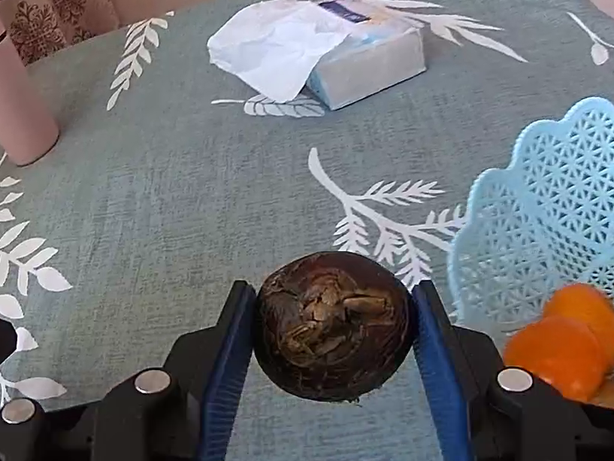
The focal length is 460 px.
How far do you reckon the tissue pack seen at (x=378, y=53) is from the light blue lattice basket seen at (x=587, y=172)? 18.2 cm.
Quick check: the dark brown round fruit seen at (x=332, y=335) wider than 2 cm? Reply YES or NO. YES.
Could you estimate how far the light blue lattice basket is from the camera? 21.7 cm.
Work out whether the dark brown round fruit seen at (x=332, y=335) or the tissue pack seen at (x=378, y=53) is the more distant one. The tissue pack.
